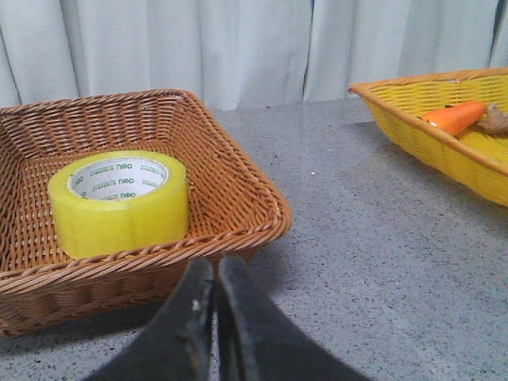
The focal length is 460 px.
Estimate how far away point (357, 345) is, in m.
0.297
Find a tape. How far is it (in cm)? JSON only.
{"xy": [113, 214], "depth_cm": 32.4}
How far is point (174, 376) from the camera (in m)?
0.061
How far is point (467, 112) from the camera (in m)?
0.558
